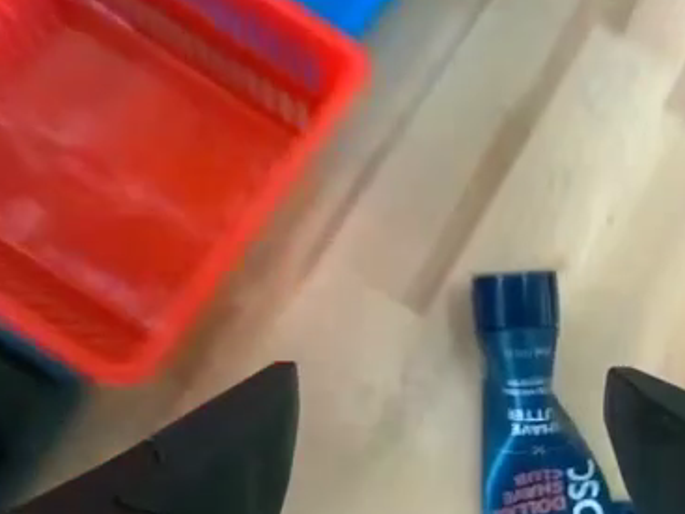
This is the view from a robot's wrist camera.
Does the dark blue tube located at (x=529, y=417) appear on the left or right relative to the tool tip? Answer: right
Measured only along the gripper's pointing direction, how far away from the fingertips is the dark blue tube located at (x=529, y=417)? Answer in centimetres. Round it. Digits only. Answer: 9
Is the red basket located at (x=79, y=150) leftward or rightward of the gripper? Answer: left
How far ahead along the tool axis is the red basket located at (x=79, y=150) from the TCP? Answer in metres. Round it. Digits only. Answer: 0.14
